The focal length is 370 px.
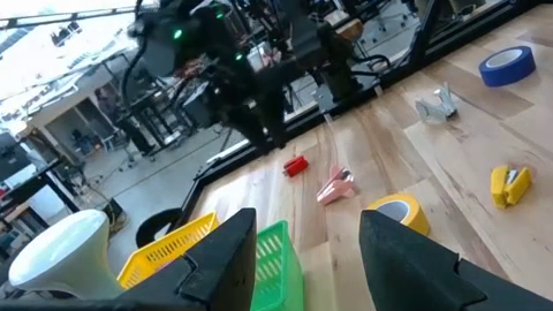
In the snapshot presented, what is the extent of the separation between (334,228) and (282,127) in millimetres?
170

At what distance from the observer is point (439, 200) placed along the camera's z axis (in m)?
0.375

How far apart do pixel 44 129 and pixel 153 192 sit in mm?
1609

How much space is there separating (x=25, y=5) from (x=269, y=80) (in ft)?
15.831

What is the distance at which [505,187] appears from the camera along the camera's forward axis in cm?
31.8

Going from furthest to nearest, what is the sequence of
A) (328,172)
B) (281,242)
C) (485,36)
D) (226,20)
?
(485,36) > (328,172) > (226,20) > (281,242)

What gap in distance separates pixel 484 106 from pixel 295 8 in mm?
361

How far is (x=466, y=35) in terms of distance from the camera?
0.712 meters

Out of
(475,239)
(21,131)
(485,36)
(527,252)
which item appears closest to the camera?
(527,252)

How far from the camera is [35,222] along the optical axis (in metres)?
3.534

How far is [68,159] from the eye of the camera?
434.3cm

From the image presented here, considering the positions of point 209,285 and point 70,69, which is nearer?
point 209,285

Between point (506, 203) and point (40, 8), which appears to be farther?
point (40, 8)

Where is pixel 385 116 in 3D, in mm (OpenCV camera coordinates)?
(184, -65, 630)

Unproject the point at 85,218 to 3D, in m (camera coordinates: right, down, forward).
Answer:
(-0.187, 0.062, 0.364)

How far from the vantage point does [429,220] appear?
35.9 centimetres

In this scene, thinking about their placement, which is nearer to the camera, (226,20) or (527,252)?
(527,252)

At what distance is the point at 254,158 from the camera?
829 mm

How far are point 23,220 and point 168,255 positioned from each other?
3.727 metres

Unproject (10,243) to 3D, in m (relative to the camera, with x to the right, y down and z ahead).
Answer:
(-2.465, 0.818, 3.426)

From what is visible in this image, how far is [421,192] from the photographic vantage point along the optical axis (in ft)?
1.321

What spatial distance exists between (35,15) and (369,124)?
4.817 m

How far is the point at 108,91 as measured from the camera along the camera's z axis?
456.5cm
